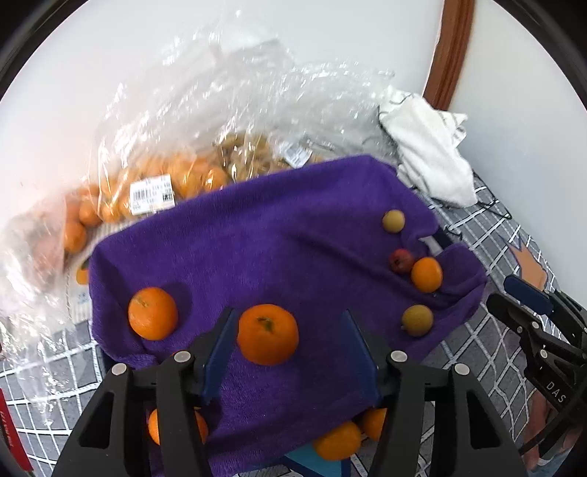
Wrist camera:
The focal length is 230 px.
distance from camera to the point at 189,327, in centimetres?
Relative to the camera, the point at 189,327 sits at a depth of 15.5cm.
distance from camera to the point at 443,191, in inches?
Looking through the camera, the point at 443,191 is about 10.1in away.
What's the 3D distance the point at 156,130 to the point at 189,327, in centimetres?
The vector from the point at 156,130 to the point at 189,327 has a length of 22.8cm.
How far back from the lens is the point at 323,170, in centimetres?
Looking through the camera, the point at 323,170 is about 24.0cm away.
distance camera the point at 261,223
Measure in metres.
Looking through the camera, the point at 261,223 is about 0.222m away.
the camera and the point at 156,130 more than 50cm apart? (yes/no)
no
